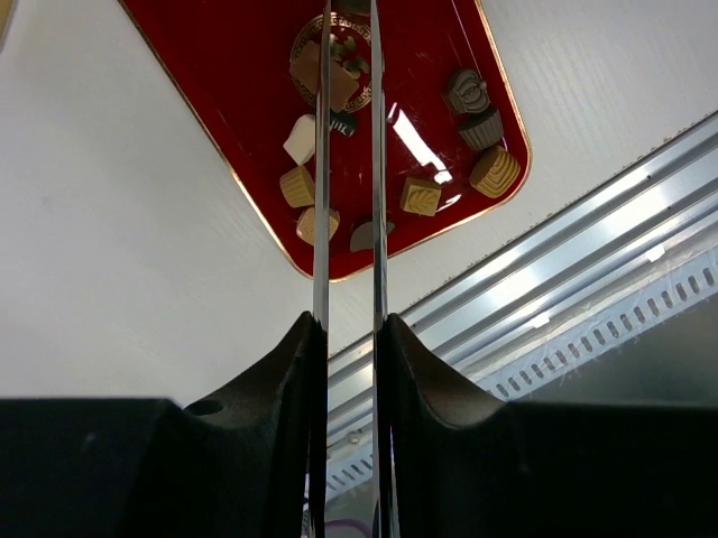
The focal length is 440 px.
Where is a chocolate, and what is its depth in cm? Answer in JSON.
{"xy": [465, 92], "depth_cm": 25.1}
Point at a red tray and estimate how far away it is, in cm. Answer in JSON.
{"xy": [222, 49], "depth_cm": 25.3}
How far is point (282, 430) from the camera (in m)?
0.071
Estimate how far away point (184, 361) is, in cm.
35.4
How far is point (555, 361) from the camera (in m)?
0.357
